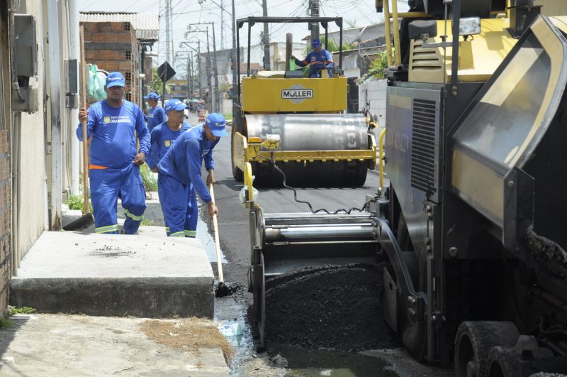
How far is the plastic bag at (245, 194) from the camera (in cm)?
684.0
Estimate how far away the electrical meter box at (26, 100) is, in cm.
610.9
